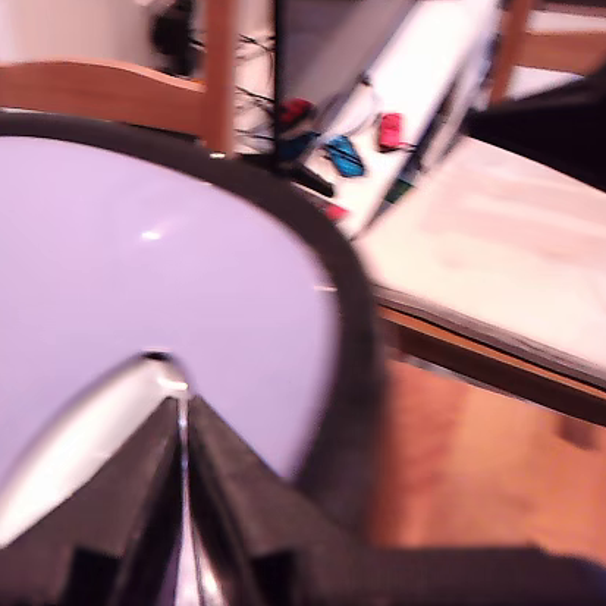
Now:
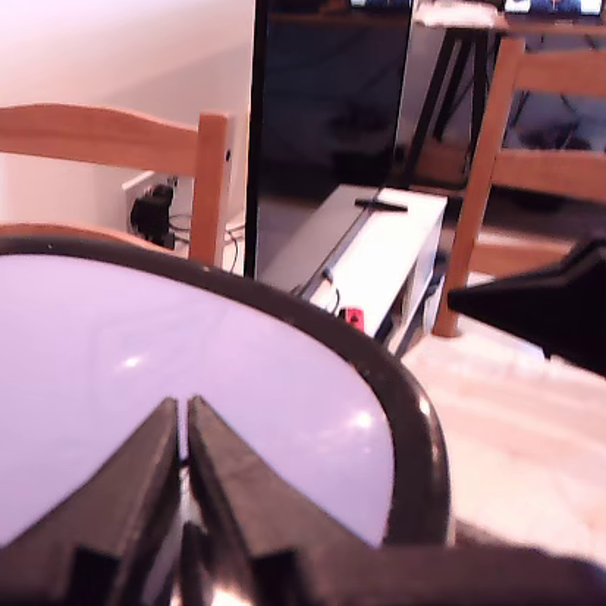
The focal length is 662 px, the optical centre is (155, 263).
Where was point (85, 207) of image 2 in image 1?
[100, 33]
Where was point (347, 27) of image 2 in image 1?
out of view
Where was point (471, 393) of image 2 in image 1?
[511, 197]
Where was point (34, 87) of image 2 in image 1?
out of view
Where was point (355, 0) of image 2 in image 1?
out of view
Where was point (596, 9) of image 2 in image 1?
out of view
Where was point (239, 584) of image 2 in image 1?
on the gripper
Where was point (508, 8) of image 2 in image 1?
out of view
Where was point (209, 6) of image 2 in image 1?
out of view
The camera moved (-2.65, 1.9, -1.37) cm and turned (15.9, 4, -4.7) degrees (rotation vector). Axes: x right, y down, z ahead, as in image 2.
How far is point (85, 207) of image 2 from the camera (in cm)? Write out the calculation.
In image 1: (100, 33)
Lens distortion: small
Corrected for the turn = (100, 33) rotated by (-15.9, -4, 4.7) degrees = (68, 219)
Disparity in x = 68 - 85 = -17 px
Pixels from centre = 68 - 155 = -87 px
Depth = (focal length * move right - pixels from centre * move ahead) / disparity = (662 * (-2.65) - (-87) * (-1.37)) / (-17) = (-1754.3 - 119.19) / (-17) = -1873.49 / (-17) = 110.2 cm
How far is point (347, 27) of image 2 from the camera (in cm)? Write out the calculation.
In image 1: out of view, so can't triangulate
Estimated depth ~ 111.7 cm
